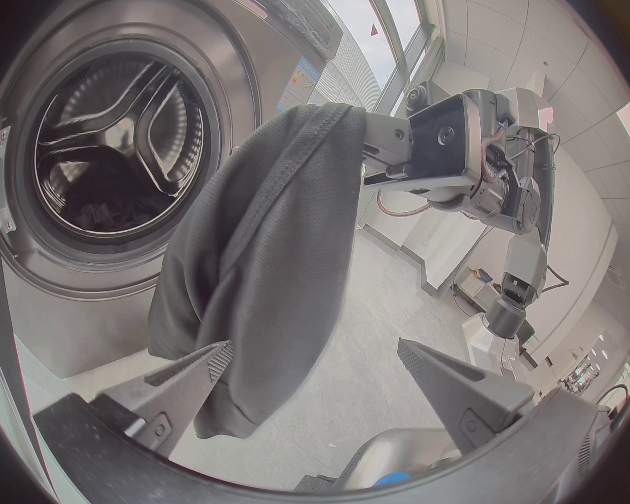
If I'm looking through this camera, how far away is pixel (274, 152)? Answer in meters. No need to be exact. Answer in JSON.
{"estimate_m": 0.09}
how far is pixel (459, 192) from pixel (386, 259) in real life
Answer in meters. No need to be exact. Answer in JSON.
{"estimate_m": 1.80}
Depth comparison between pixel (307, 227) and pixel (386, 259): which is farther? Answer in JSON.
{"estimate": "pixel (386, 259)"}
